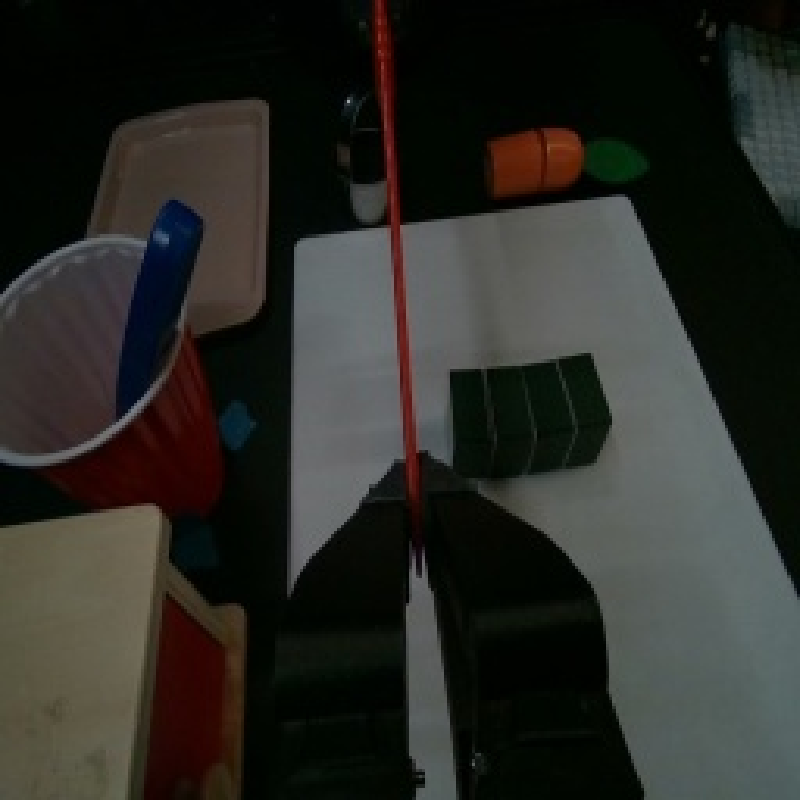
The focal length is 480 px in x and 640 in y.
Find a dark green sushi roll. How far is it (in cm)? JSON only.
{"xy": [526, 417], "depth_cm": 26.4}
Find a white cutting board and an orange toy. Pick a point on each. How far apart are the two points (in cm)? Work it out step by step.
White cutting board: pixel (623, 317), depth ~ 33.7 cm
Orange toy: pixel (539, 154), depth ~ 37.4 cm
Difference across the image ~ 11.2 cm
Depth difference = 37.4 - 33.7 = 3.7 cm
Distance = sqrt(difference across the image**2 + depth difference**2) = sqrt(11.2**2 + 3.7**2) = 11.8 cm
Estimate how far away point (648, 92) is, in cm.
44.4
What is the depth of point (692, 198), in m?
0.384
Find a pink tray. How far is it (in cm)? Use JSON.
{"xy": [176, 173], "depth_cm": 43.1}
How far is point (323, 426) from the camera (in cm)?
31.4
